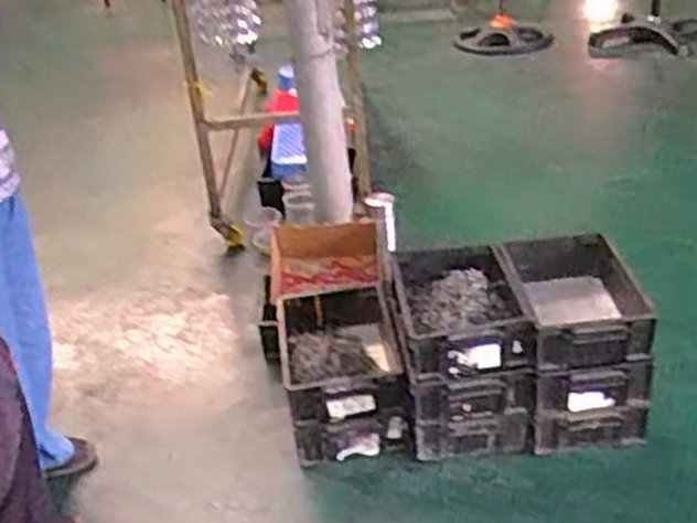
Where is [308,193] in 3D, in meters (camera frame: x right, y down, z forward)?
(-0.132, -0.222, 2.825)

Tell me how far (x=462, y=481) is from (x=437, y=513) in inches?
3.69

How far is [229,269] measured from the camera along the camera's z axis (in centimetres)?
280.4

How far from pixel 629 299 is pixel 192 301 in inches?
51.09

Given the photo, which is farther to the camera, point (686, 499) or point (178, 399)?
point (178, 399)

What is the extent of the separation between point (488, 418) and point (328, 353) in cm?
38.6

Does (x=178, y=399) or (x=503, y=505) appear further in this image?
(x=178, y=399)

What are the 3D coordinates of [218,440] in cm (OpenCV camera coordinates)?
(-32.2, 44.5, 215.0)

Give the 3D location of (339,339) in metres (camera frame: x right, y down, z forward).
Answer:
(-0.022, 0.184, 2.052)

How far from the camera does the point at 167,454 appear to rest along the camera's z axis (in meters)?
2.091

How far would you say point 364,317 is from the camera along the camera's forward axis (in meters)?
2.196

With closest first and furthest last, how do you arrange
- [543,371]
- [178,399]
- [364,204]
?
1. [543,371]
2. [178,399]
3. [364,204]

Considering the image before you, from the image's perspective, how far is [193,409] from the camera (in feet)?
7.422

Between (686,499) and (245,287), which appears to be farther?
(245,287)

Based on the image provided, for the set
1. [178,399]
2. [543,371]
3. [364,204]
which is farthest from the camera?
[364,204]

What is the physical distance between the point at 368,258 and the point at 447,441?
612 millimetres

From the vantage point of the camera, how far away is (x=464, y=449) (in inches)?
74.95

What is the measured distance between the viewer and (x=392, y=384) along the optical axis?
1.847 metres

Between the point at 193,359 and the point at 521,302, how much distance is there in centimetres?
99.7

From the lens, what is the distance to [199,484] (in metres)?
2.001

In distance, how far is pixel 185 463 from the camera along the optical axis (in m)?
2.075

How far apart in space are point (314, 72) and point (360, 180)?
1.889 feet

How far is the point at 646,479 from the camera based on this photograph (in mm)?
1839
